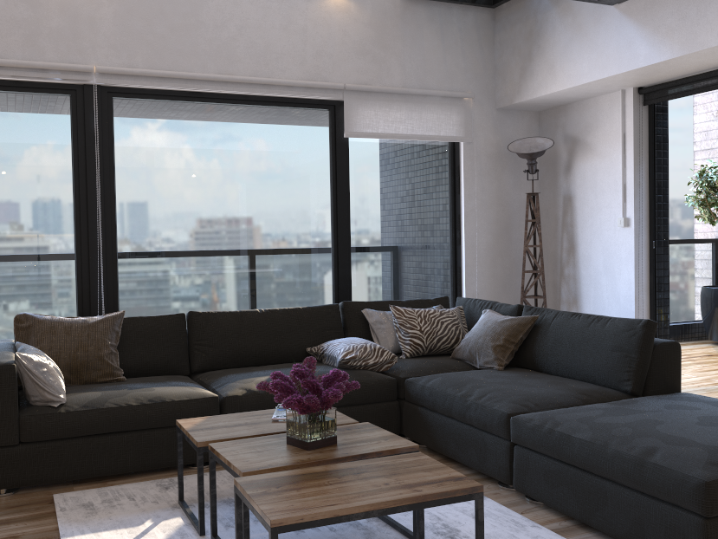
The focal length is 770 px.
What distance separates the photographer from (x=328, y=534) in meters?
2.82

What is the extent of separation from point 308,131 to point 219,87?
69cm

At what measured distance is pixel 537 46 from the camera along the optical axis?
529 centimetres

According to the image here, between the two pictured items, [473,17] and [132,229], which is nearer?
[132,229]

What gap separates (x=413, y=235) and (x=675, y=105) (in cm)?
3964

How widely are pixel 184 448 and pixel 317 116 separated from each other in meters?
2.56

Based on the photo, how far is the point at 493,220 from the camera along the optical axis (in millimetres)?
5788

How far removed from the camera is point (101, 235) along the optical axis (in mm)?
4659

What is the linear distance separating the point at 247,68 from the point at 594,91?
2.31 m

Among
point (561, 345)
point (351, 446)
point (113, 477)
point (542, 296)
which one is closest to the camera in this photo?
point (351, 446)

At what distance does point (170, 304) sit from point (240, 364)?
2.51 ft

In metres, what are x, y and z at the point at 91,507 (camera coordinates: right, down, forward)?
(-1.10, 0.98, 3.16)

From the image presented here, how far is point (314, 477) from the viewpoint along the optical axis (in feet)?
7.78

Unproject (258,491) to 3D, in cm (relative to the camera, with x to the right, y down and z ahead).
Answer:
(-29, 65, 224)

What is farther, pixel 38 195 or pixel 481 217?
pixel 481 217

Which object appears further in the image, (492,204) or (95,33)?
(492,204)

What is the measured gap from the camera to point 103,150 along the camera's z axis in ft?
15.3

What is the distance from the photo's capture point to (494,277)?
5.81m

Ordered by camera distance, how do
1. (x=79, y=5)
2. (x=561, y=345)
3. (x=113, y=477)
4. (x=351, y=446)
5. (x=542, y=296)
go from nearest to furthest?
(x=351, y=446) < (x=113, y=477) < (x=561, y=345) < (x=79, y=5) < (x=542, y=296)

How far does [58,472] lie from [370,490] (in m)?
1.83

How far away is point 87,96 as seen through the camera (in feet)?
15.1

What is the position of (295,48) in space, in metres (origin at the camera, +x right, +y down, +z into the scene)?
(-0.42, -1.47, 5.10)

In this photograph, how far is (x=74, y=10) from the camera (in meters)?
4.53
